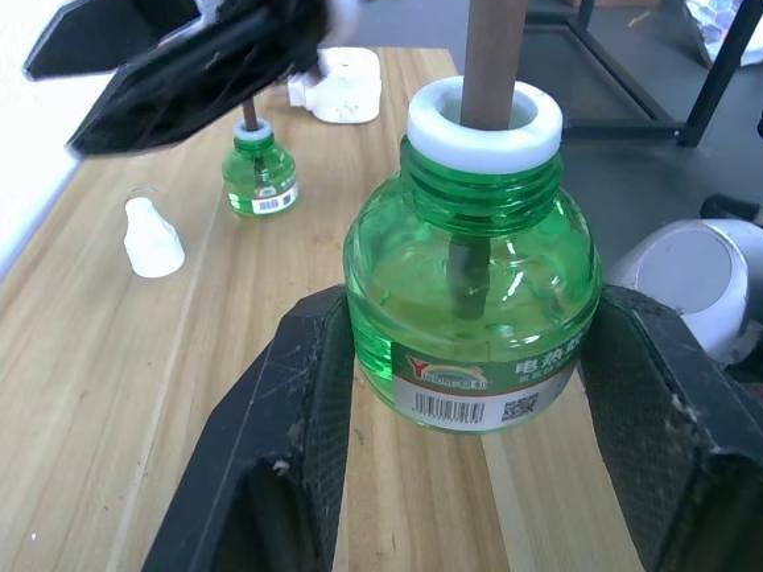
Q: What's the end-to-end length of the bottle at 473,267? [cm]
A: 5.6 centimetres
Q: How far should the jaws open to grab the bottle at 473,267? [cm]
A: 3.9 centimetres
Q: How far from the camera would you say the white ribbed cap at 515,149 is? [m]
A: 0.066 metres
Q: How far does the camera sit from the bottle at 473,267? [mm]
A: 75 millimetres
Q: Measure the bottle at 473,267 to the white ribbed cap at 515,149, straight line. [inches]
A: 0.7 inches
